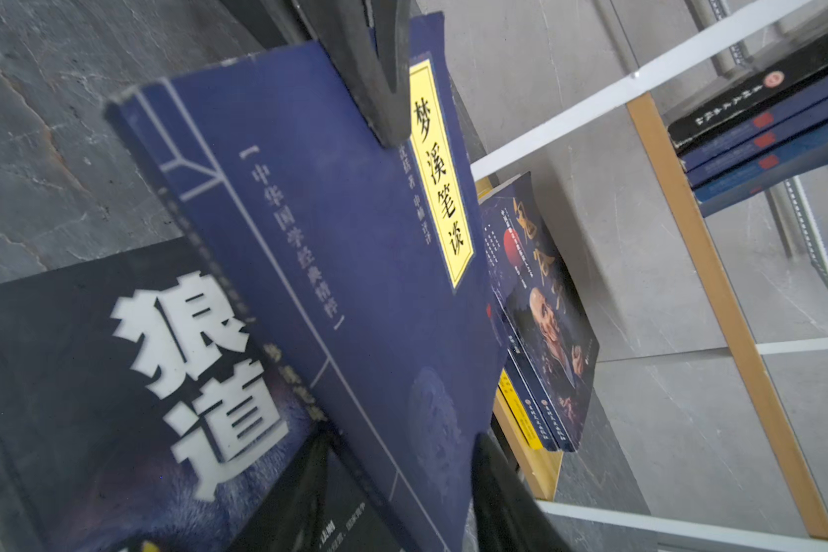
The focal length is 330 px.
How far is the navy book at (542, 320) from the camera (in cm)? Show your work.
Actual size: about 20.9 cm
Edges: (490, 192), (584, 420)
Size in the image = sqrt((584 - 490)^2 + (420 - 192)^2) = 247 px
Distance from the camera = focal length * actual size / size in the image = 330 * 20.9 / 247 = 27.9 cm
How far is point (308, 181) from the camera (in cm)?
7.5
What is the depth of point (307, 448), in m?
0.085
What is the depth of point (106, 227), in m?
0.163
